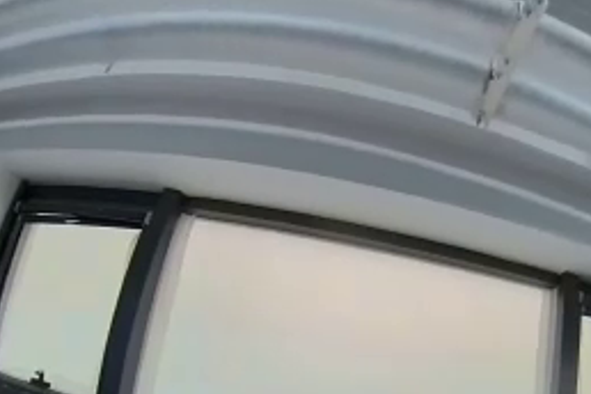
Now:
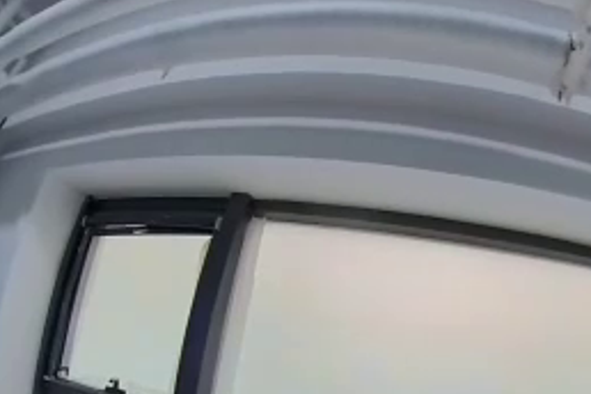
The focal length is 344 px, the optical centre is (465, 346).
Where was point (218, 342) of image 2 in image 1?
[142, 337]
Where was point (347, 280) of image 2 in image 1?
[270, 281]
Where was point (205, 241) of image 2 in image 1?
[134, 235]
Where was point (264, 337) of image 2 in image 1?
[187, 334]
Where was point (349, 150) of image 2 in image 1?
[278, 156]
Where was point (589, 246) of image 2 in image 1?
[506, 259]
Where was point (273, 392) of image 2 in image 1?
[195, 389]
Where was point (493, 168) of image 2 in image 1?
[413, 183]
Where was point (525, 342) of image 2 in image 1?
[439, 347]
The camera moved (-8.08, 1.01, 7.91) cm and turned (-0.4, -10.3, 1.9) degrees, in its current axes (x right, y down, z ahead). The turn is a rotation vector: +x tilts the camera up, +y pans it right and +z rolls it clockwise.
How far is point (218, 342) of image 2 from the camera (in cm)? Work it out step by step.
In image 1: (142, 337)
Lens distortion: too large to triangulate
Depth ~ 114.3 cm
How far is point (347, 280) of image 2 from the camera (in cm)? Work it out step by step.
In image 1: (270, 281)
Lens distortion: too large to triangulate
Depth ~ 124.8 cm
